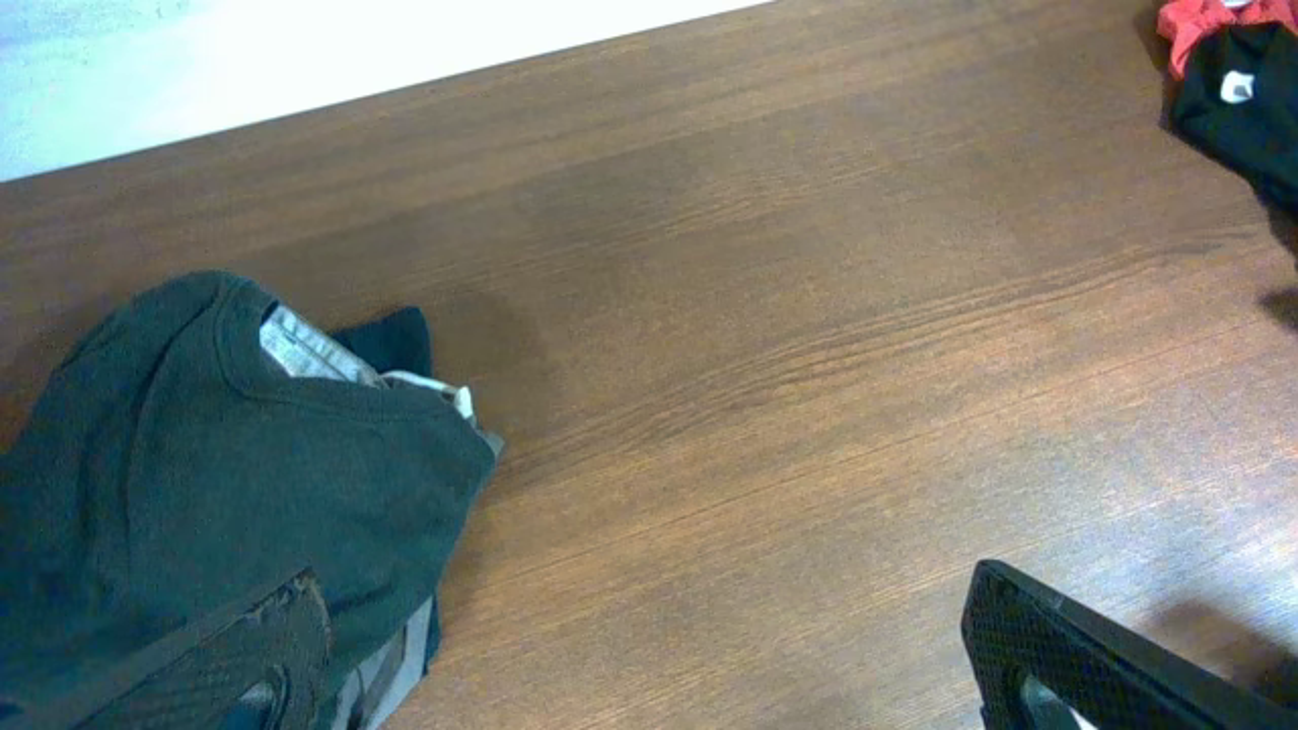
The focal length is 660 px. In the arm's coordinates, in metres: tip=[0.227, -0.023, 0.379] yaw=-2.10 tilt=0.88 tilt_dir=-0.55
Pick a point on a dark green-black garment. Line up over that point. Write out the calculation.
Dark green-black garment: pixel (205, 473)
Going straight down, the gripper lands at: (636, 647)
Gap right in the picture ≈ -0.234 m
Gap up in the picture ≈ 0.082 m
Picture right, in the arm's axes = (cos(yaw), sin(yaw)) = (cos(-2.10), sin(-2.10)) = (-0.505, -0.863)
Picture up, in the arm's axes = (-sin(yaw), cos(yaw)) = (0.863, -0.505)
Move = gap right · picture right + gap up · picture up = -0.234 · (-0.505, -0.863) + 0.082 · (0.863, -0.505) = (0.189, 0.161) m
New position = tip + move = (0.227, -0.023) + (0.189, 0.161) = (0.416, 0.138) m
Distance to move = √(0.189² + 0.161²) = 0.248 m
Lined up to begin with (within 0.02 m)? 0.248 ≥ 0.02, so no
